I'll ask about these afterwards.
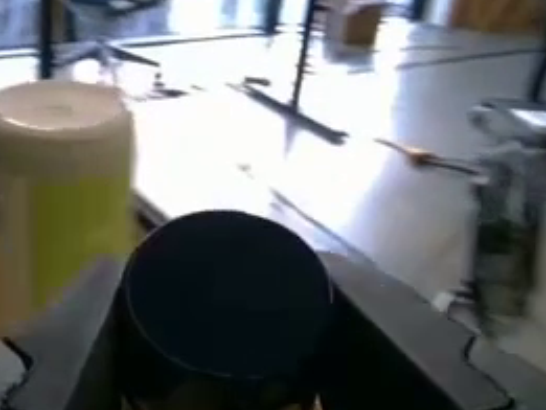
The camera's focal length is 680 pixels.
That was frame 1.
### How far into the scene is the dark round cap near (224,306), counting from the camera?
8.8 cm.

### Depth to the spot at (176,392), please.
8.5 cm.

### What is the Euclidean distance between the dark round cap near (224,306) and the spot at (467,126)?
364.7 cm.

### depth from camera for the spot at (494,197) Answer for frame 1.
186.0 cm.

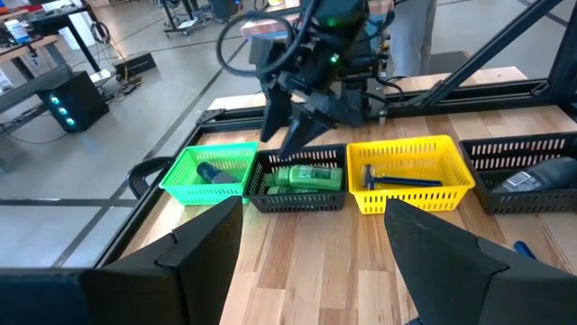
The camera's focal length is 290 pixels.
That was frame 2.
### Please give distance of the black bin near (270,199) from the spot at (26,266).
200.2 cm.

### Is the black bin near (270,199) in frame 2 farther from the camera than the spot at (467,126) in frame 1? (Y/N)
N.

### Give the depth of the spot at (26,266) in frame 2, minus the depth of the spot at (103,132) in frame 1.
125.3 cm.

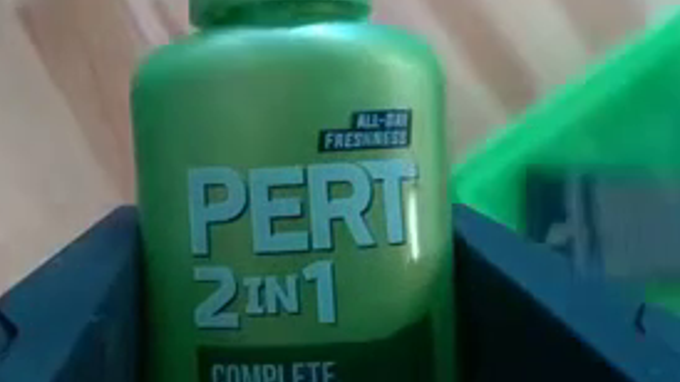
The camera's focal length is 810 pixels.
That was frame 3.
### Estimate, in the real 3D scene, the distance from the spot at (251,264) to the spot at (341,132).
1.6 cm.

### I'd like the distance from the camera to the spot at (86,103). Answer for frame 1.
43.5 cm.

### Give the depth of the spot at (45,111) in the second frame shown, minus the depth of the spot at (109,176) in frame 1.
296.9 cm.

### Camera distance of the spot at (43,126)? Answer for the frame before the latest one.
333.3 cm.

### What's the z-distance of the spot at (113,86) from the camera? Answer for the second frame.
378.5 cm.

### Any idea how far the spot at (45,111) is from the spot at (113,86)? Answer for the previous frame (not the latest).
79.2 cm.

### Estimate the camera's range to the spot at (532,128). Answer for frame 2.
49.6 cm.

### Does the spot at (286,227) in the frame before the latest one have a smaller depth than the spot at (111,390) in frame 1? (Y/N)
N.

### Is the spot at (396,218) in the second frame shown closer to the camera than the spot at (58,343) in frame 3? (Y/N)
N.

